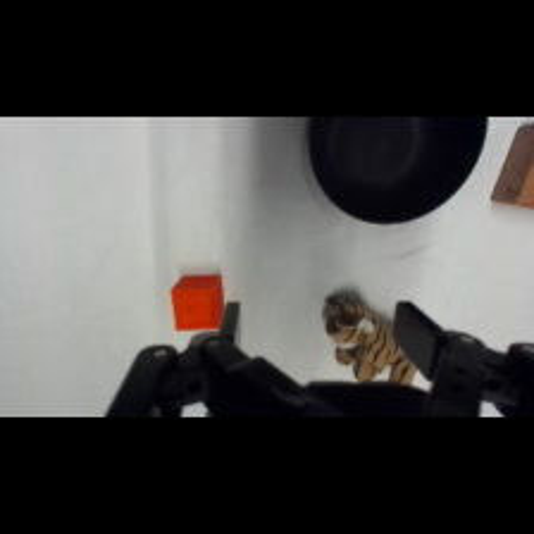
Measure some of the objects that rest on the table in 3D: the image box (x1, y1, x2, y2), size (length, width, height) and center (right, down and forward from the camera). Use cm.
red cube: [172, 277, 224, 331], [6.1, 5.8, 5.5], [-8.5, 4.3, 37.9] cm

